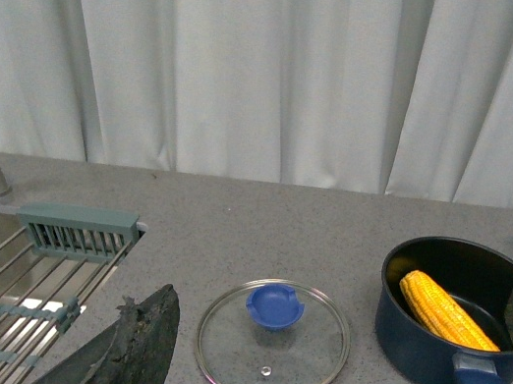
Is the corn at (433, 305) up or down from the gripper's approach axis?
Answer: down
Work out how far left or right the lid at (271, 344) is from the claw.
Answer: left: 4.4 cm
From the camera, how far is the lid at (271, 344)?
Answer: approximately 42.9 cm
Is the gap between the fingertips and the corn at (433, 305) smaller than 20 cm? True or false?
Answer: false
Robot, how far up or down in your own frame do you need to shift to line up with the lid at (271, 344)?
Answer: down: 25.7 cm
